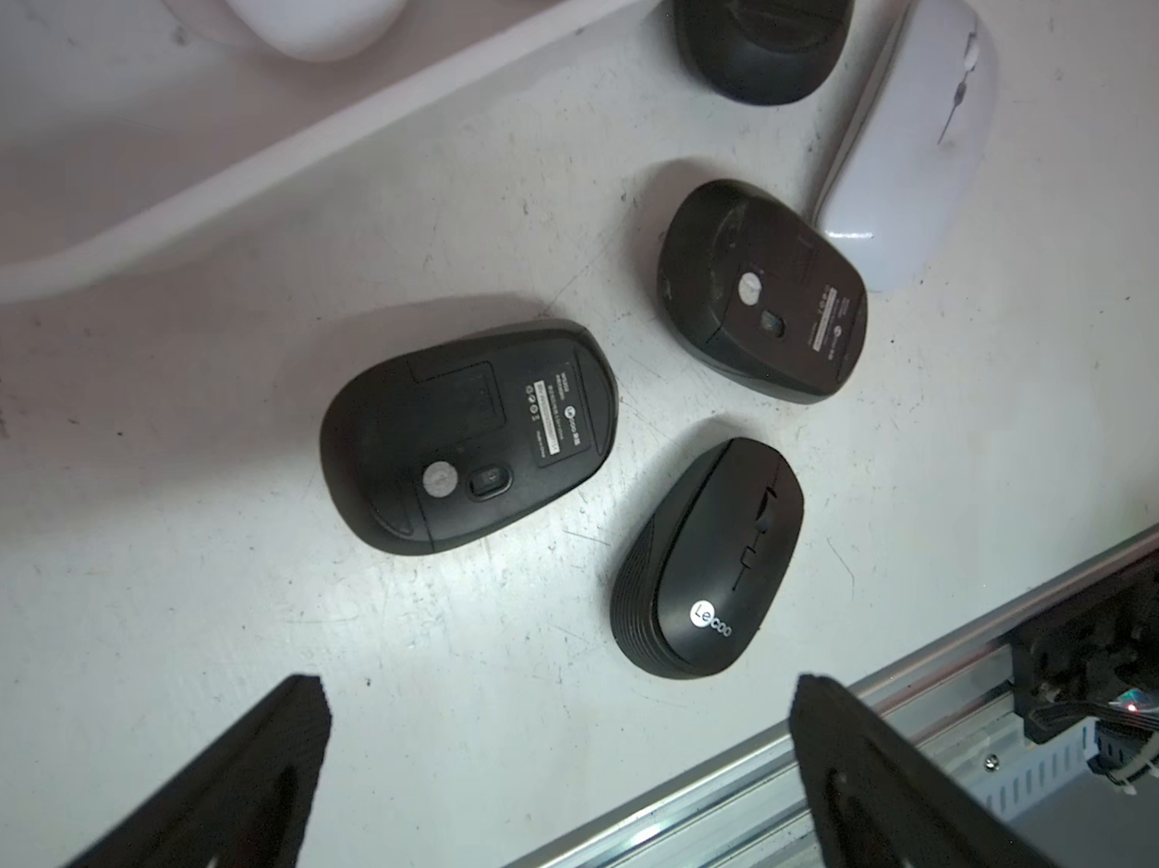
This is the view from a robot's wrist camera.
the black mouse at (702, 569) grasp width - 5.7 cm
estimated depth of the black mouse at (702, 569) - 18.8 cm
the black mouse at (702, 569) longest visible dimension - 9.5 cm
